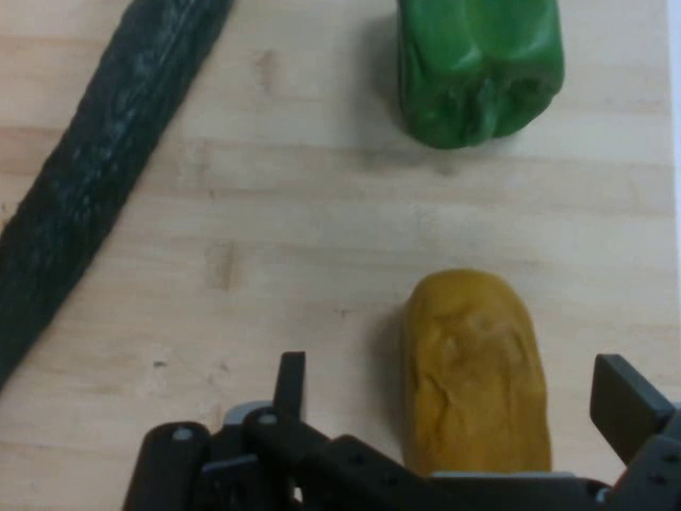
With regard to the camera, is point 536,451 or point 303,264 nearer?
point 536,451

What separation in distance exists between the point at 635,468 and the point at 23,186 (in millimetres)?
274

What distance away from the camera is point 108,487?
0.265 meters

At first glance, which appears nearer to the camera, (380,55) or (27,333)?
(27,333)

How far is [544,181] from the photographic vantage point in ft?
0.930

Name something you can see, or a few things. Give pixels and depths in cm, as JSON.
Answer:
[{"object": "green pepper", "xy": [479, 65], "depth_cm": 23.4}, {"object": "yellow potato", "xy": [475, 367], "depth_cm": 21.4}]

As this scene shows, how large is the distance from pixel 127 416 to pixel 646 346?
21.7 centimetres

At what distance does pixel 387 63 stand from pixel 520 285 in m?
0.118

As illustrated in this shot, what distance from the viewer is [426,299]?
9.13 inches

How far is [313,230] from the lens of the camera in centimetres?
28.3

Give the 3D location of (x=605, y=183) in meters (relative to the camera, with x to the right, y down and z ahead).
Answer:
(0.115, -0.031, 0.282)

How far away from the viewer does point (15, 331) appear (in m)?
0.258

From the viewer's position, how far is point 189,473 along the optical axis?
11.0 cm

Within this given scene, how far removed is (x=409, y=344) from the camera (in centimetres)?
22.7

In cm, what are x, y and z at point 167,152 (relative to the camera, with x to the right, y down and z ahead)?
(-7.9, -4.6, 29.3)

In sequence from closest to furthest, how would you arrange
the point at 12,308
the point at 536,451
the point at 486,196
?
the point at 536,451, the point at 12,308, the point at 486,196

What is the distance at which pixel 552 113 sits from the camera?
0.289m

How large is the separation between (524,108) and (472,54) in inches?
1.55
